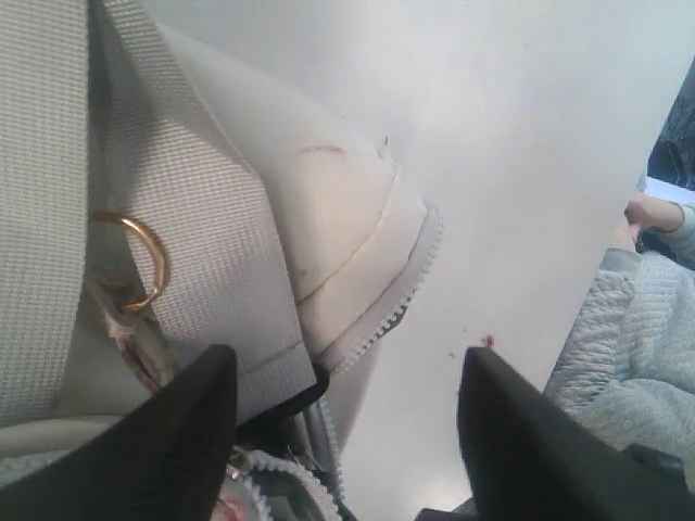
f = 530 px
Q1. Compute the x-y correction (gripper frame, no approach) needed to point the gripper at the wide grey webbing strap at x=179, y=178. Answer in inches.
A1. left by 1.8 inches / up by 1.4 inches

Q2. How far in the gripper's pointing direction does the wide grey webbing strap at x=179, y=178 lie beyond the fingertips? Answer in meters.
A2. approx. 0.036 meters

